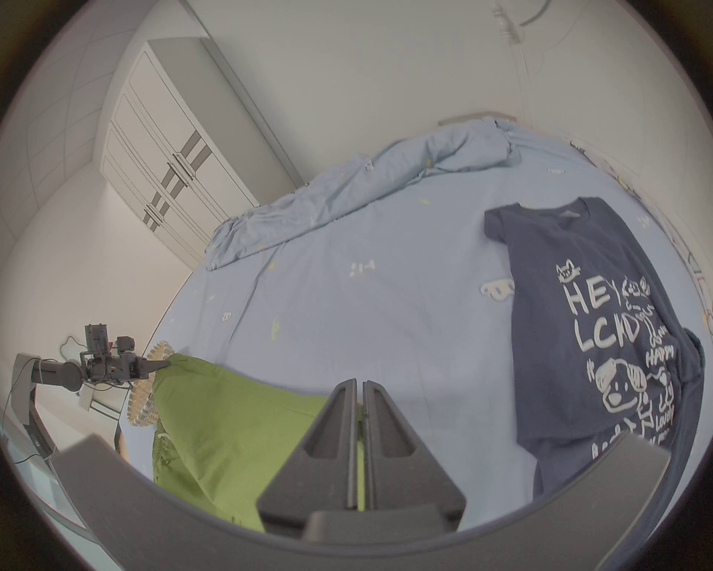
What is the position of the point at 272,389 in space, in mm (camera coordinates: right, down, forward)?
(-106, 132, 216)

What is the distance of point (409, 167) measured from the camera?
47.5 centimetres

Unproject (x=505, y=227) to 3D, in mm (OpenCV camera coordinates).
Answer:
(222, -86, 233)

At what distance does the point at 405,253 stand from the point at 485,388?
0.238 meters

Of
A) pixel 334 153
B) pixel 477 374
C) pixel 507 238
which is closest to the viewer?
pixel 477 374

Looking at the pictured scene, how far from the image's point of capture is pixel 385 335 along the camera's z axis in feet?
0.809

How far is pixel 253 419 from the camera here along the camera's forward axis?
194mm

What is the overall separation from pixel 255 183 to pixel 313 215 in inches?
35.13

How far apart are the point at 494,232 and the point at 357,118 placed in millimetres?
1329

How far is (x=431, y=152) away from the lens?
45.7 centimetres

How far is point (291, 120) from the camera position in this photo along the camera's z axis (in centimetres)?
108.1

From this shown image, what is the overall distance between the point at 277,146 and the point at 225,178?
20.66 inches

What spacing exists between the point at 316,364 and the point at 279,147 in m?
1.626

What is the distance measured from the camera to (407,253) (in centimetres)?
32.5

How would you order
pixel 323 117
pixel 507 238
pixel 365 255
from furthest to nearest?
pixel 323 117, pixel 365 255, pixel 507 238

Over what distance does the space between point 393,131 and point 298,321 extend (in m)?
1.384

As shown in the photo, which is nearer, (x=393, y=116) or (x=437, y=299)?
(x=437, y=299)

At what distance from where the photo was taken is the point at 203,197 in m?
1.086

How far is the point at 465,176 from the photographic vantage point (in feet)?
1.351

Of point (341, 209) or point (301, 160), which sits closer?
point (341, 209)

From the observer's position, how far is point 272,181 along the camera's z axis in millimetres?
1236

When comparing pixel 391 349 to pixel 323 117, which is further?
pixel 323 117

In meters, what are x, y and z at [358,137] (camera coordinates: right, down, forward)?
(0.017, -1.041, 1.149)
